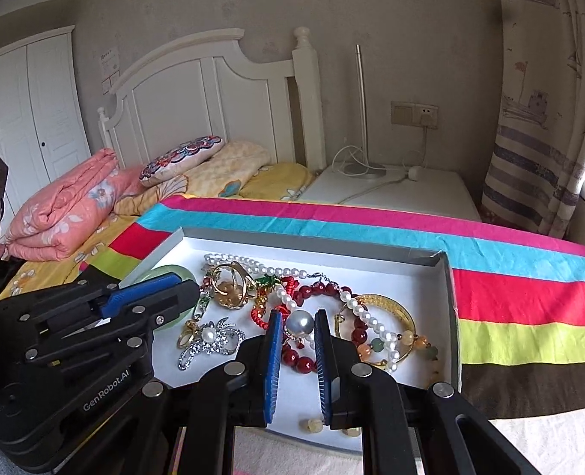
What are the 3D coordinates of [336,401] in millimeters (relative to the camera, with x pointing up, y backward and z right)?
(-46, -63, 12)

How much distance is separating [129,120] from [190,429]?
5.773 feet

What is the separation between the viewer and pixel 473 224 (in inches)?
11.28

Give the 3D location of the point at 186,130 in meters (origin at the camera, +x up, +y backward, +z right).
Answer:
(0.546, -1.179, -0.530)

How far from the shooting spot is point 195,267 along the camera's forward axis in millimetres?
278

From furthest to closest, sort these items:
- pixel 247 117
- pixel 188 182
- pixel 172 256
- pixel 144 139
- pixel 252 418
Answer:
pixel 144 139, pixel 247 117, pixel 188 182, pixel 172 256, pixel 252 418

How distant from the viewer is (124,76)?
109.7 centimetres

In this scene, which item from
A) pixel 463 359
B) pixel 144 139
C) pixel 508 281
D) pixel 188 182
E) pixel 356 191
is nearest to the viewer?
pixel 463 359

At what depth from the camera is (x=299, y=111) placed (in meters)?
0.96

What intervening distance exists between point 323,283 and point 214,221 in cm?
21.8

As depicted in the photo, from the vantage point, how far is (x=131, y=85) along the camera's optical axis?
1.14 m

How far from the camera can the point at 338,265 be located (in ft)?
0.81

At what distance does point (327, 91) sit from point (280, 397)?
1.01 meters

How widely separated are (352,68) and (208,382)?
1.03m

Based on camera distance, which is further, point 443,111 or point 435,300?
point 443,111

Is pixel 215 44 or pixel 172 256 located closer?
pixel 172 256

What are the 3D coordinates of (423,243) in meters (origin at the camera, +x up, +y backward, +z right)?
(-0.005, -0.268, 0.146)

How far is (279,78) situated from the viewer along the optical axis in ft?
2.92

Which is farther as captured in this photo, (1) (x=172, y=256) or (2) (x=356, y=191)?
(2) (x=356, y=191)

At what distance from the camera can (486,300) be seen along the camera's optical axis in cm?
18.5

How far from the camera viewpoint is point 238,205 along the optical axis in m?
0.41

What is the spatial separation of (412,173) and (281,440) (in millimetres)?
835

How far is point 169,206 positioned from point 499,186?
0.79 meters
